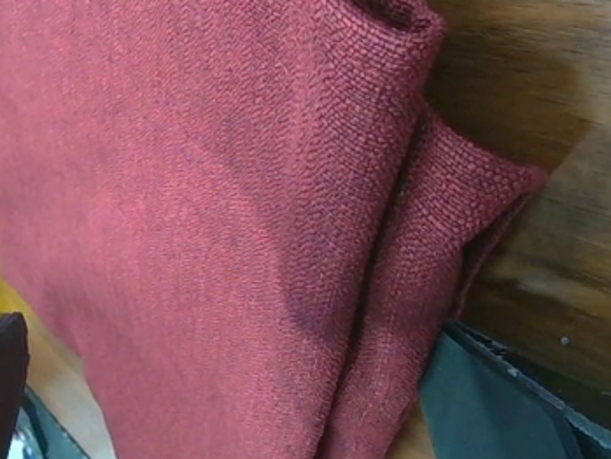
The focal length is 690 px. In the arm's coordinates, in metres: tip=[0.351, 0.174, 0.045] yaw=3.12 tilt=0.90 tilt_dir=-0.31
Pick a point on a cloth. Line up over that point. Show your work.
Cloth: pixel (237, 209)
Going straight down, the gripper lands at: (277, 291)
Gap right in the picture ~ -0.024 m
Gap up in the picture ~ 0.006 m
Picture right, in the arm's axes = (cos(yaw), sin(yaw)) = (cos(3.12), sin(3.12)) = (-1.000, 0.022)
Picture up, in the arm's axes = (-sin(yaw), cos(yaw)) = (-0.022, -1.000)
Move = gap right * picture right + gap up * picture up = -0.024 * (-1.000, 0.022) + 0.006 * (-0.022, -1.000) = (0.024, -0.007) m
Target = tip + move = (0.351, 0.174) + (0.024, -0.007) = (0.375, 0.167) m
Distance to move = sqrt(0.024**2 + (-0.007)**2) = 0.025 m
Already lined up (within 0.02 m)? 0.025 >= 0.02, so no
